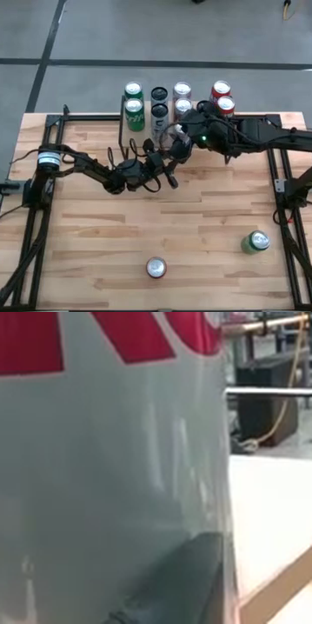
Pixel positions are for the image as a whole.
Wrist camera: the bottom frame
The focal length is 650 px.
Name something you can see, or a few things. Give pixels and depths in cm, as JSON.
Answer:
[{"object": "Diet Coke can", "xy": [35, 383], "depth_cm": 9.8}]

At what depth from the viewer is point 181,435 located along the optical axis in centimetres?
10.5

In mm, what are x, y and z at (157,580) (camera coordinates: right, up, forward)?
(0, -15, 86)

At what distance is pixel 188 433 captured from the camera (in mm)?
106

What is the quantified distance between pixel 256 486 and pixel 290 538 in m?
0.06

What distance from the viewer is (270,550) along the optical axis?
0.668 feet

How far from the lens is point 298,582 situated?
198 millimetres

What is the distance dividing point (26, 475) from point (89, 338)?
0.02 m

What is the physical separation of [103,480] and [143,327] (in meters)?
0.02

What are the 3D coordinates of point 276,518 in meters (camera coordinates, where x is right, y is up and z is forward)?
(0.044, -0.018, 0.233)

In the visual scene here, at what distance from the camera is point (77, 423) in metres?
0.10

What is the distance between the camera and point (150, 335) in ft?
0.33

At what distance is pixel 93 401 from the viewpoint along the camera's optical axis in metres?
0.10

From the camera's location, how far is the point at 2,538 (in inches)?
4.14
